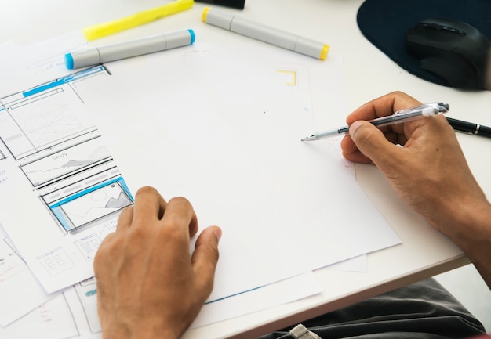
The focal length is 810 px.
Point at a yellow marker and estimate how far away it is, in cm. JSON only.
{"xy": [265, 34], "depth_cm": 88.7}
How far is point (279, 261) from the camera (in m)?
0.706
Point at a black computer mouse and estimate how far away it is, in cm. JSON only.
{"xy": [452, 52], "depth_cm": 86.3}
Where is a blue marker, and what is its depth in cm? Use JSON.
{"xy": [129, 48], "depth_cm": 85.3}
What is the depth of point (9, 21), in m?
0.884
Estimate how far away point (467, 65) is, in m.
0.857
